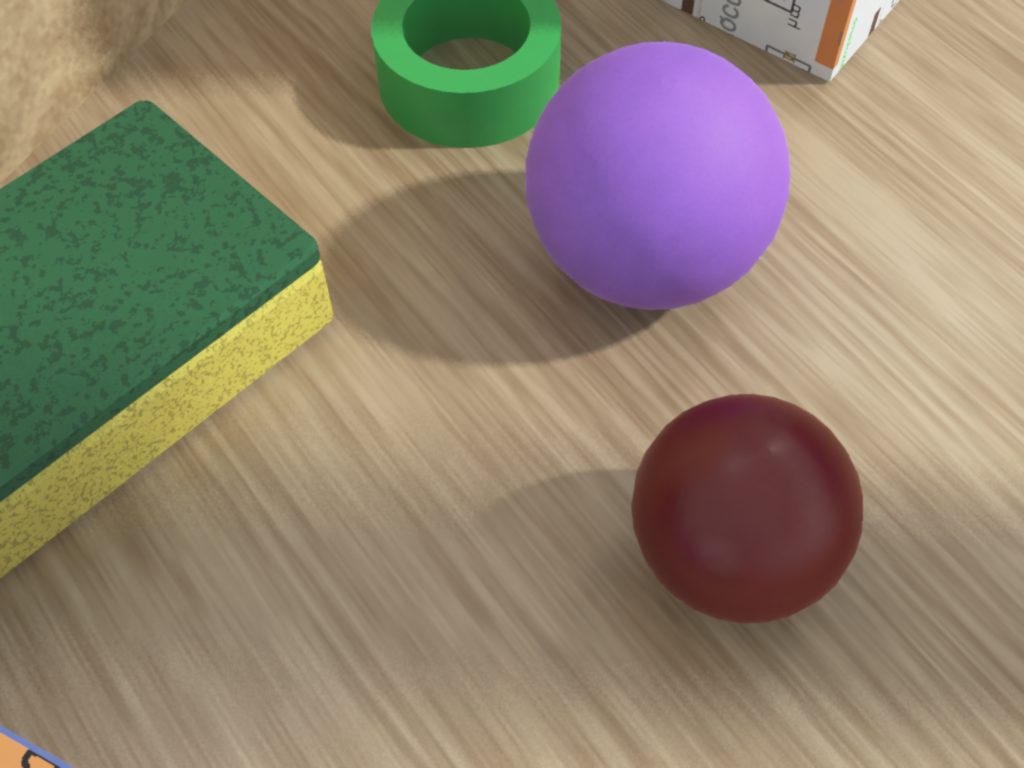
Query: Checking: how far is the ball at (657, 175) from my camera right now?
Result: 23.6 cm
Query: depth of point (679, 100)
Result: 23.8 cm
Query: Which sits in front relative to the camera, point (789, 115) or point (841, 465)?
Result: Point (841, 465)
